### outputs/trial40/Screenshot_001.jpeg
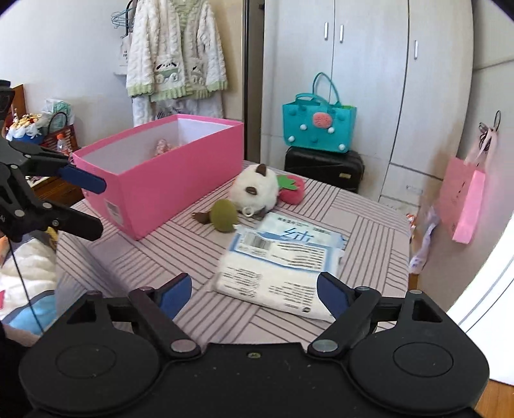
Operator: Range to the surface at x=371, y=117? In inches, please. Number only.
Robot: 37.9
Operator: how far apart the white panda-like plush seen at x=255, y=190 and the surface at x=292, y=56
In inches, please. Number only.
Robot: 39.2
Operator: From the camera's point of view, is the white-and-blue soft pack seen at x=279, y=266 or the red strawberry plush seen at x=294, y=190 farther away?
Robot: red strawberry plush
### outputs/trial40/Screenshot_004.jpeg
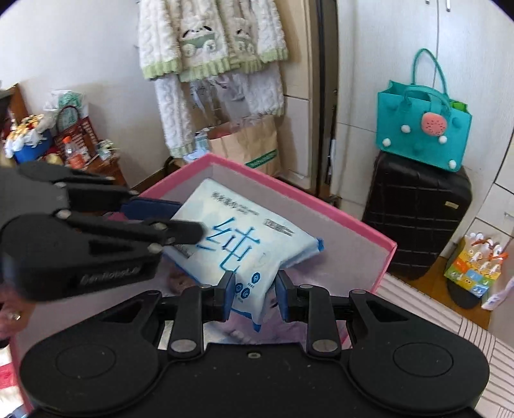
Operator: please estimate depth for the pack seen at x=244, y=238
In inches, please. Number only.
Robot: 6.6
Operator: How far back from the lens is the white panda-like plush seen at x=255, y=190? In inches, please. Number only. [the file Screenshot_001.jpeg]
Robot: 13.8
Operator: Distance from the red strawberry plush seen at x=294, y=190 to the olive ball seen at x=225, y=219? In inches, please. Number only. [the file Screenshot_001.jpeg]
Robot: 5.4
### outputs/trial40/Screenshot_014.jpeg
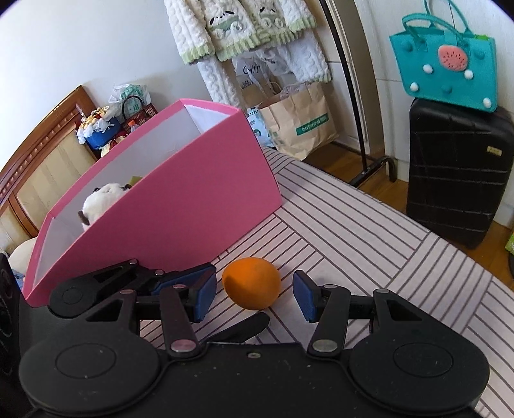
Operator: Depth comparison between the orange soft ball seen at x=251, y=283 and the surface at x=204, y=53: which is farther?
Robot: surface at x=204, y=53
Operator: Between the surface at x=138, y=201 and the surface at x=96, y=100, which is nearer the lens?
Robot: surface at x=138, y=201
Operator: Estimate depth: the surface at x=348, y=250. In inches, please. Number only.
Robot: 7.4
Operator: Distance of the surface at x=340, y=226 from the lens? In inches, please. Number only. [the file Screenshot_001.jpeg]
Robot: 14.9
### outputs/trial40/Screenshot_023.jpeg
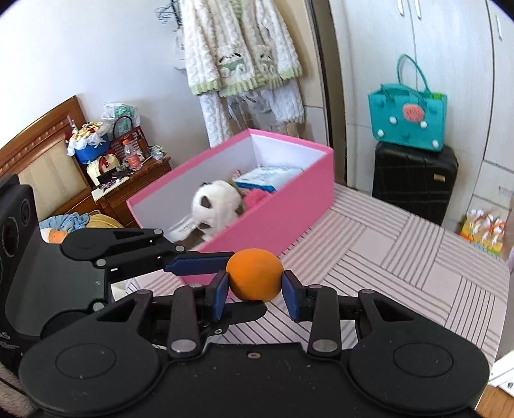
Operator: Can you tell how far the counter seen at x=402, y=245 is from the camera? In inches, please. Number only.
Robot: 12.7
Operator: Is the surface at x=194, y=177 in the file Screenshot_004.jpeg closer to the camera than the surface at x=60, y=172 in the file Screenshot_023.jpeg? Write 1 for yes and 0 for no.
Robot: 1
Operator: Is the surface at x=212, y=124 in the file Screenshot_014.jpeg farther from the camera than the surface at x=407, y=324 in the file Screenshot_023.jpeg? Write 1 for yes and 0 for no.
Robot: 1
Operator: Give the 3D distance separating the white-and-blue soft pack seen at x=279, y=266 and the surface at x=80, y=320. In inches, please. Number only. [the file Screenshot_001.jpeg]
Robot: 8.9
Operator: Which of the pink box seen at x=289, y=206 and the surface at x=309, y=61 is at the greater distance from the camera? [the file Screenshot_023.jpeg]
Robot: surface at x=309, y=61
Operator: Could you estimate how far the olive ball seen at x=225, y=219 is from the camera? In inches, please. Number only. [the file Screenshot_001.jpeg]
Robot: 13.4
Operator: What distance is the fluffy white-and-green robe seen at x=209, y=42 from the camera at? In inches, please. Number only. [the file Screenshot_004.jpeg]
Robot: 24.8
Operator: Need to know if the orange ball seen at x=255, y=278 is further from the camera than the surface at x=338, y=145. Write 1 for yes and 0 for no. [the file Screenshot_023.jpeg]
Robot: 0
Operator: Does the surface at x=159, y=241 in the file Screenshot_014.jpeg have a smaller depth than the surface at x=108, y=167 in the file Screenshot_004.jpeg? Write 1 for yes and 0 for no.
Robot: 1
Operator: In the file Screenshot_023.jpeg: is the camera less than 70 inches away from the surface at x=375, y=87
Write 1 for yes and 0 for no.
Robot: 1
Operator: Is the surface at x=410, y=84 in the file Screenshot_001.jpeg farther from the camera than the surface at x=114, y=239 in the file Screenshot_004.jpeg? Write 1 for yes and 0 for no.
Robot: 1
